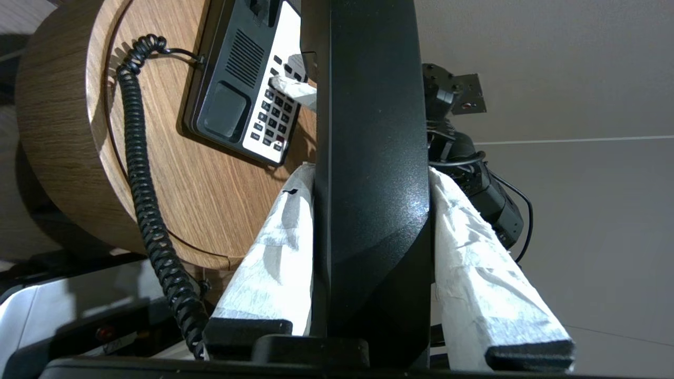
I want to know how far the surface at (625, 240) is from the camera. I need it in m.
0.815 meters
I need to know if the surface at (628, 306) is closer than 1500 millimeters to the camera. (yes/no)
yes
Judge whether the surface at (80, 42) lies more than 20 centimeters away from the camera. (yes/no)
yes
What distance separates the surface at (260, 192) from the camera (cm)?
49.3 centimeters
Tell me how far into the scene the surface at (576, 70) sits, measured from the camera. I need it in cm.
70.9 centimeters
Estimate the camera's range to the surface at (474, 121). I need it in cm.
94.1 centimeters
